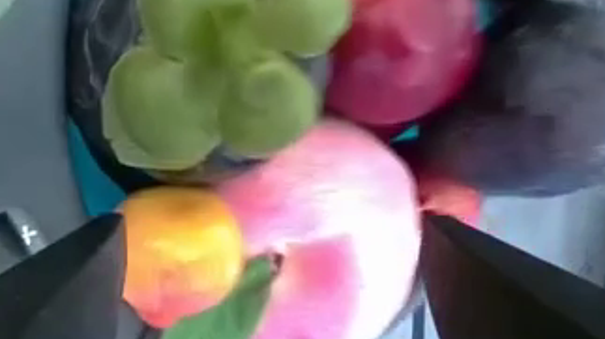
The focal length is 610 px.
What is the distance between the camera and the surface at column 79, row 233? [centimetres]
9.2 centimetres

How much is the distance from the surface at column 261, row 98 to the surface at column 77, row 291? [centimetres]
4.0 centimetres

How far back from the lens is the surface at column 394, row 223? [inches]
6.2 inches

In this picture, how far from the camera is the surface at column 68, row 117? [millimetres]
114 millimetres

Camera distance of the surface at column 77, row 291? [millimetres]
77 millimetres

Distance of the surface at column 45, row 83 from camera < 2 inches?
no

